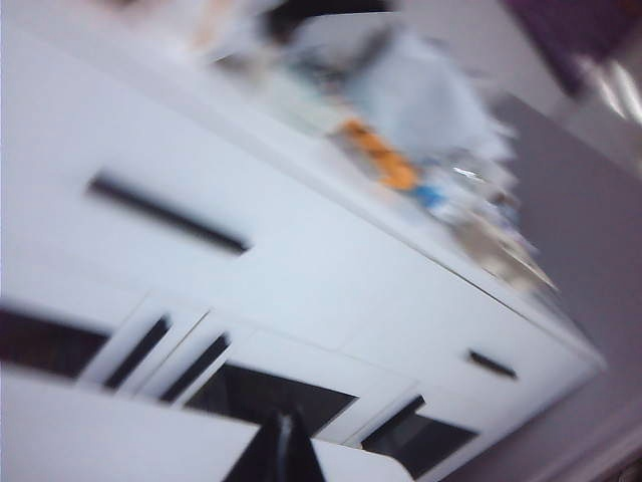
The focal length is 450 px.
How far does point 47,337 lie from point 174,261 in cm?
14.0

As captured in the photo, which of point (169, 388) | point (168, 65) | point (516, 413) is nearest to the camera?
point (168, 65)

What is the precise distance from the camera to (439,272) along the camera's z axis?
58.3 cm

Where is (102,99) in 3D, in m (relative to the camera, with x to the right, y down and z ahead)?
(-0.157, -0.098, 0.316)

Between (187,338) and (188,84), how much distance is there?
0.927ft

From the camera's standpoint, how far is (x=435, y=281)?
59.2cm

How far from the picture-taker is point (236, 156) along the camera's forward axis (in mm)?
380

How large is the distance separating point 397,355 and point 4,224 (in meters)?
0.515

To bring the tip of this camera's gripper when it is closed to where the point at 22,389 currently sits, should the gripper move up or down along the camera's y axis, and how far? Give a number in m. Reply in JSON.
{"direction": "down", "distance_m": 0.099}

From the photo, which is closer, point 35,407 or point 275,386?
point 35,407

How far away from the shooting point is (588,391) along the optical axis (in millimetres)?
904

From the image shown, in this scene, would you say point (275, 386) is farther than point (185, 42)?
Yes

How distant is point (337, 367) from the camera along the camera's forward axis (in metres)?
0.643

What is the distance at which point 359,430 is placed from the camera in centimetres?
78.0

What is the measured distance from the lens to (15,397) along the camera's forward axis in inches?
16.28

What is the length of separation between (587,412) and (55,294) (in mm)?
933

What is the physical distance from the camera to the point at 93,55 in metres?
0.298

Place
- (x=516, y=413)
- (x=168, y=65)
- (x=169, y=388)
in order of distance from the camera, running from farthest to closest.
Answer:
(x=516, y=413) > (x=169, y=388) > (x=168, y=65)

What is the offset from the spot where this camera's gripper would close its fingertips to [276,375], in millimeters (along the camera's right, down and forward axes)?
(-62, 139, 512)

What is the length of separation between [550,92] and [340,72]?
2.922ft

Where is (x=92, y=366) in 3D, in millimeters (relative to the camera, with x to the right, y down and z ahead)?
(-245, 128, 474)

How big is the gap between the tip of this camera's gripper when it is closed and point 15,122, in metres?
0.314

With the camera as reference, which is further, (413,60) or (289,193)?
(413,60)

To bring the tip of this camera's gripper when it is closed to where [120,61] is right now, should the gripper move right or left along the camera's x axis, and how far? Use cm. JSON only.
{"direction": "left", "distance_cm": 13.0}

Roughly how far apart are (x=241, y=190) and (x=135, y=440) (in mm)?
279

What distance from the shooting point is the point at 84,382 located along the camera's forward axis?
0.483 m

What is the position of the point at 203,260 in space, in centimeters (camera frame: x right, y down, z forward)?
(-12.2, 1.8, 44.1)
